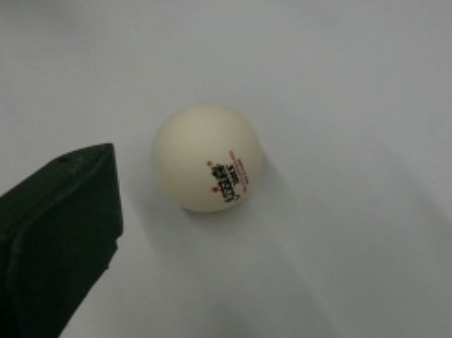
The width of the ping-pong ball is 36 millimeters.
